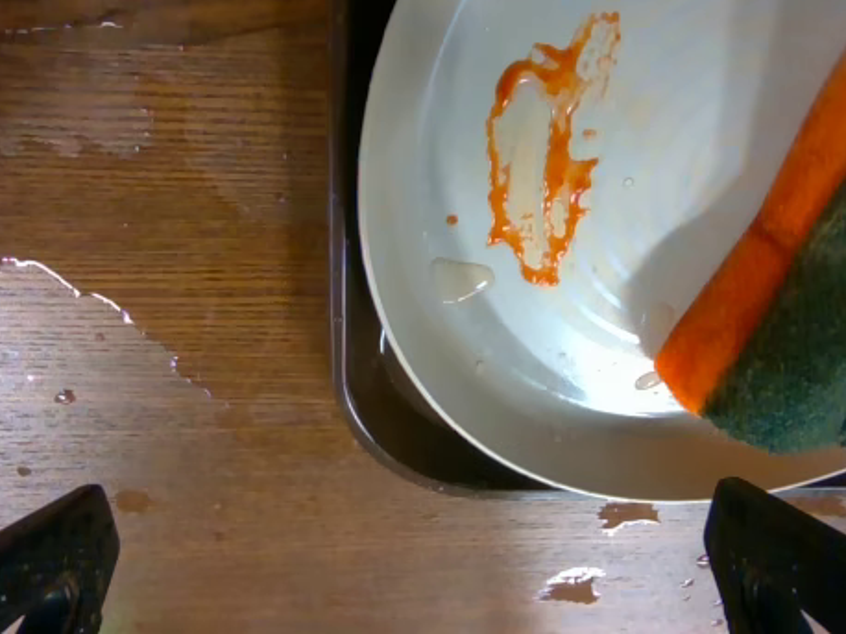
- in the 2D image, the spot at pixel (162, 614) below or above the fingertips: below
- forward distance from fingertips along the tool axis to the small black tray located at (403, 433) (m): 0.070
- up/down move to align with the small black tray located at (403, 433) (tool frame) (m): down: 0.039
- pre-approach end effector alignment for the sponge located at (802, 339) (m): right: 0.090, then up: 0.004
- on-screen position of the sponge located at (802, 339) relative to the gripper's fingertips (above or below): above
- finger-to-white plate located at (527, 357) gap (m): 0.082
